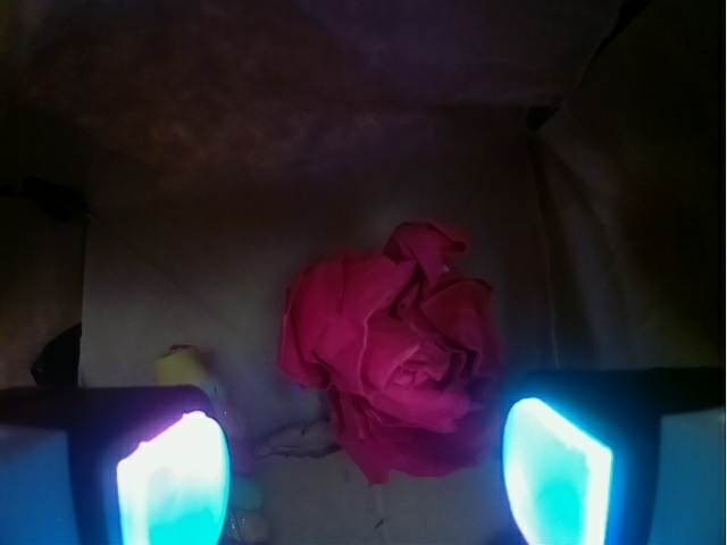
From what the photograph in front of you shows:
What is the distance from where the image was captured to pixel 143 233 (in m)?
0.125

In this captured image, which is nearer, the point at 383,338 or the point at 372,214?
the point at 383,338

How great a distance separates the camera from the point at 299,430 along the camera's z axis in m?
0.122

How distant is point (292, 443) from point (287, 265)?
58 mm

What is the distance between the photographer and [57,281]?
0.386ft

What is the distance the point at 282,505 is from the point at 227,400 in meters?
0.038

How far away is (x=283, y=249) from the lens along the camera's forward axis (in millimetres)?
125

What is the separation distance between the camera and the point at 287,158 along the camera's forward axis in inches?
4.83

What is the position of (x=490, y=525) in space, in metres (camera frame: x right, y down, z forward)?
(0.047, 0.081, 0.117)

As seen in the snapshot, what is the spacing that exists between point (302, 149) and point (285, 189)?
0.014 m

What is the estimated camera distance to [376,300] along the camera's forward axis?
3.32 inches

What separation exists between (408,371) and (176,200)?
0.315ft

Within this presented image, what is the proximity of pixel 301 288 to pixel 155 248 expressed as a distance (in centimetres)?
6.4

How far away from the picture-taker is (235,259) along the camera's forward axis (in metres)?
0.125

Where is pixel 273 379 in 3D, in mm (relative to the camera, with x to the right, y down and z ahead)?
(-24, 33, 122)

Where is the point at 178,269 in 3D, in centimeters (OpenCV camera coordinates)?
(-5.6, -0.3, 12.4)

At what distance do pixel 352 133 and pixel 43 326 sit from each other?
0.390ft

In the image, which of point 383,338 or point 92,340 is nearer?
point 383,338

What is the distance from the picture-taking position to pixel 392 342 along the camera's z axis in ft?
0.268

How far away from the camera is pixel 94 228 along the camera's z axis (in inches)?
4.89
